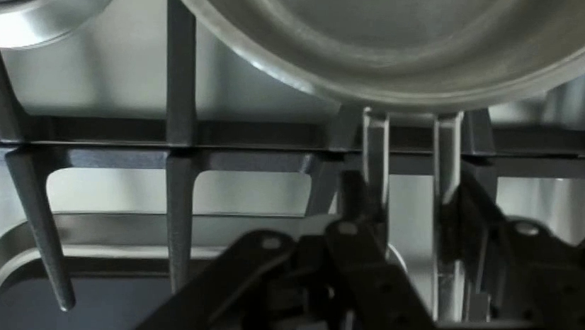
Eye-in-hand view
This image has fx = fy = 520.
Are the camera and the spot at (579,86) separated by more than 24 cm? Yes.
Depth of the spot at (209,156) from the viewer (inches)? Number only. 10.3
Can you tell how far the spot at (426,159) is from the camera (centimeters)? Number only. 27.4
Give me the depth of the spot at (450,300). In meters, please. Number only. 0.155
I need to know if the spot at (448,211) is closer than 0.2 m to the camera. Yes.
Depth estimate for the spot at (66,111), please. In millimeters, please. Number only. 312
